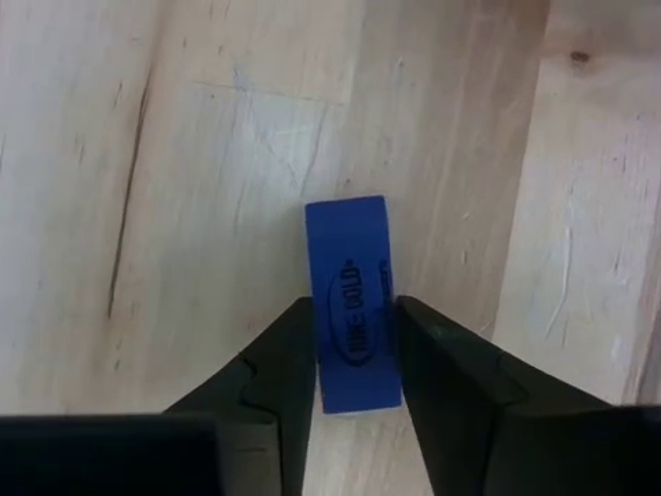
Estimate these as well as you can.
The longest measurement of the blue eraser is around 4.6 centimetres.
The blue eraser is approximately 1.7 centimetres in width.
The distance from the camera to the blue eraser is 9.9 centimetres.
